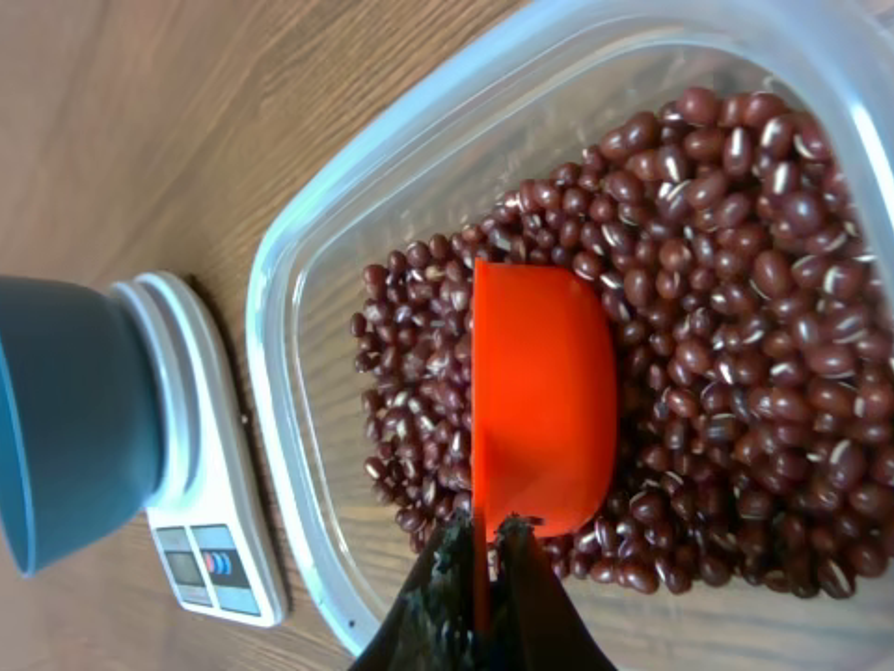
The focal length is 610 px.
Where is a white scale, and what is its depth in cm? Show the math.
Position in the image: (209, 528)
Edges: (145, 274), (232, 619)
Apparent size = √((232 - 145)² + (619 - 274)²) = 356 px
Real size ≈ 21.6 cm
Distance = focal length × real size / apparent size = 610 × 21.6 / 356 = 37.0 cm
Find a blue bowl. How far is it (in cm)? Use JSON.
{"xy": [60, 373], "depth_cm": 28.7}
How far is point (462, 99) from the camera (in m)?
0.106
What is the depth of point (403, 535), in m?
0.257
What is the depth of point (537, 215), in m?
0.138
